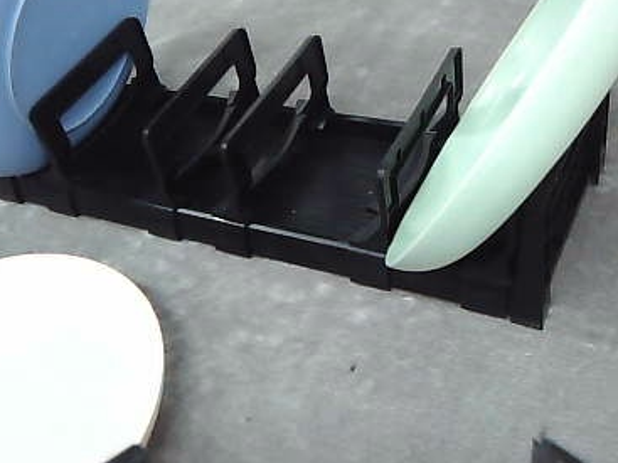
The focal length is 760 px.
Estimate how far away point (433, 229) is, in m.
0.29
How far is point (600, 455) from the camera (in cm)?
31.8
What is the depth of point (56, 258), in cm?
42.8
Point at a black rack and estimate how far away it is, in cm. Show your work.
Position in the image: (246, 174)
Edge pixels: (255, 255), (307, 39)
Size in pixels = √((307 − 255)² + (255 − 39)²) = 222 px
Physical size ≈ 12.4 cm
Depth = focal length × physical size / size in pixels = 760 × 12.4 / 222 = 42.5 cm
